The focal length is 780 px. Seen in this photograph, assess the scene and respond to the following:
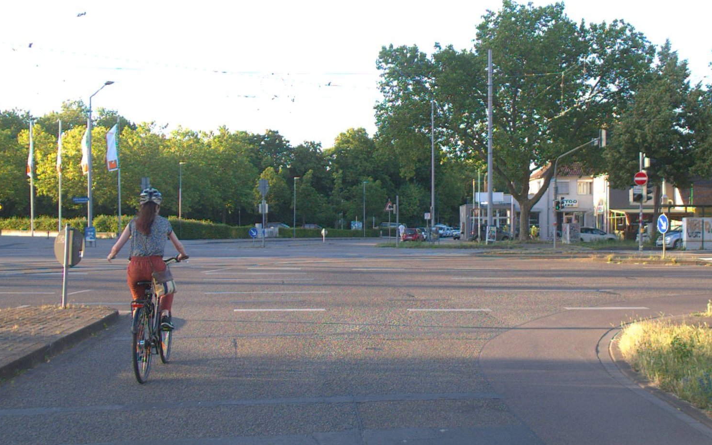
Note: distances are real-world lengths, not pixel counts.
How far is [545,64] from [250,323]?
50.5m

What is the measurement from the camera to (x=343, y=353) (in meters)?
9.14

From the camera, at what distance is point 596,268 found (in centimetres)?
2248

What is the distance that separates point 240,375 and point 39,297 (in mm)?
8785

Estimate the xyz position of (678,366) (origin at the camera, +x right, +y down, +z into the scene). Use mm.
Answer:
(3380, 1439, 8084)

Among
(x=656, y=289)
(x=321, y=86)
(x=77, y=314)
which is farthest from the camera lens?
(x=321, y=86)

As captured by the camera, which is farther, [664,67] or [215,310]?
[664,67]

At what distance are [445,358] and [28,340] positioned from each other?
15.7 feet

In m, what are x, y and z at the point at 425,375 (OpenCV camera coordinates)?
(0.72, 1.48, 7.91)

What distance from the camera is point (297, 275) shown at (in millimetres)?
20373

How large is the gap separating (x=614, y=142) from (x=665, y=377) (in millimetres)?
45916

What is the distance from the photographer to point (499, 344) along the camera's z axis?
993 centimetres

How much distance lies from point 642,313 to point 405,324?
4401 millimetres

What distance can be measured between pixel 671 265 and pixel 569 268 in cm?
382

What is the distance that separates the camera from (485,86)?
5901 centimetres

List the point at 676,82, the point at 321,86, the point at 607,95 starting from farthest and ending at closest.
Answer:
the point at 607,95, the point at 676,82, the point at 321,86

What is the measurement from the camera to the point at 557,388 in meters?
7.49

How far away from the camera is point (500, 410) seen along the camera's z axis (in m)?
6.46

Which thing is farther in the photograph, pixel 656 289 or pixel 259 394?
pixel 656 289

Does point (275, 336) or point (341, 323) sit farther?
point (341, 323)

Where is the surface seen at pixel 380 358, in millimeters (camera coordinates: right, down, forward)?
(284, 1486, 8915)

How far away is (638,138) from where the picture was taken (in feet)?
154

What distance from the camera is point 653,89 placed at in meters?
48.2
